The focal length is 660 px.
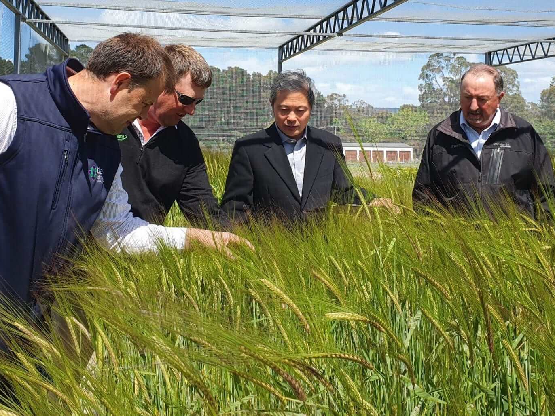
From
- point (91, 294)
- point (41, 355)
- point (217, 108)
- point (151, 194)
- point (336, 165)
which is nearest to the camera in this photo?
point (41, 355)

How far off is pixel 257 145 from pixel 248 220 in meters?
0.79

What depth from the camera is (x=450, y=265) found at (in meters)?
1.29

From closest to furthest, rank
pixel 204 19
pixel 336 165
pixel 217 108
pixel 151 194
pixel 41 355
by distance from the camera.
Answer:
pixel 41 355 < pixel 151 194 < pixel 336 165 < pixel 204 19 < pixel 217 108

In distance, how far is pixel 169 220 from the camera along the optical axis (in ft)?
13.2

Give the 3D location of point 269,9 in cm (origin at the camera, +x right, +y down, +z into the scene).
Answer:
(-17, -399, 1318)

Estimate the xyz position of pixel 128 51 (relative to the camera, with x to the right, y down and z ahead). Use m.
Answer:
(-0.35, -0.37, 1.52)

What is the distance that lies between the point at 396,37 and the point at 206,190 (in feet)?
45.7

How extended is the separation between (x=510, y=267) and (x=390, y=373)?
468 millimetres

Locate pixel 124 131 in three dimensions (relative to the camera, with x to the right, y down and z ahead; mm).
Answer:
(-553, -275, 2356)

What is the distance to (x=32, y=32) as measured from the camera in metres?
13.5

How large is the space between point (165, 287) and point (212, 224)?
732 millimetres

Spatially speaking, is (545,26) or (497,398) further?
(545,26)

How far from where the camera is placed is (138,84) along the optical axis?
1548mm

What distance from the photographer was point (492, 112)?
319 cm

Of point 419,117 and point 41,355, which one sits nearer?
point 41,355

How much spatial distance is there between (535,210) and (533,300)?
203 cm

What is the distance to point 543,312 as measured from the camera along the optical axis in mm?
1148

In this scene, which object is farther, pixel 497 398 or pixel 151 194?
pixel 151 194

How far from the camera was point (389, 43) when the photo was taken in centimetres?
1752

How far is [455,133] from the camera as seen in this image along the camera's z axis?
10.6 ft

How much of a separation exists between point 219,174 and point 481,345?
15.3ft

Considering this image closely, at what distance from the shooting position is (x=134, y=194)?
2318 millimetres
